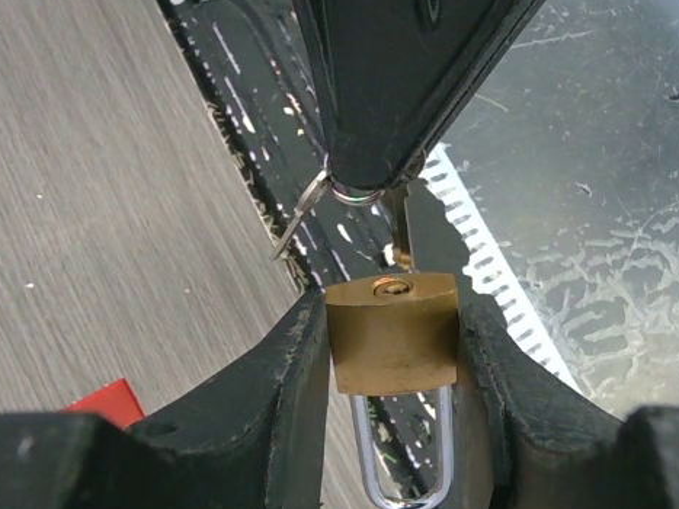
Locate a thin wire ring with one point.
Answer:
[358, 197]

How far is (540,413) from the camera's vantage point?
0.259 ft

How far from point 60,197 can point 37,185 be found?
0.043ft

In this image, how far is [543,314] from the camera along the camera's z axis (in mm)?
415

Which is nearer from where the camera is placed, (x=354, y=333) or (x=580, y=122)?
(x=354, y=333)

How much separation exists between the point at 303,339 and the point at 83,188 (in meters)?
0.28

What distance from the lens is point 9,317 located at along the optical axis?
0.33 m

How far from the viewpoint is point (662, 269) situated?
45.5cm

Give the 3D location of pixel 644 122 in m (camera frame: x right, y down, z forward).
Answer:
(0.253, -0.109, 0.496)

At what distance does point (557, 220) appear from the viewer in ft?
1.45

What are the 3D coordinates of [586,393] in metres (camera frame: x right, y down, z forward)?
(0.165, 0.093, 0.407)

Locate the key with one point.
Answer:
[400,240]

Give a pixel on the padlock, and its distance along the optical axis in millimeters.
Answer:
[391, 333], 136 millimeters

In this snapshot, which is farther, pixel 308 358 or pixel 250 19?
pixel 250 19

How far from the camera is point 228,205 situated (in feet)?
1.25

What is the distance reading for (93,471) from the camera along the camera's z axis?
42 millimetres

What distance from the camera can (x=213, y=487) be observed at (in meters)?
0.06

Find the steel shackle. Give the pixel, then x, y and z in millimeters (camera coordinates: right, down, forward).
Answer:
(406,464), at (40, 122, 366)

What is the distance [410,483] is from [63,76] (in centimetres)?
31.0

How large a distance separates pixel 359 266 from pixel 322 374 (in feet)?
0.83
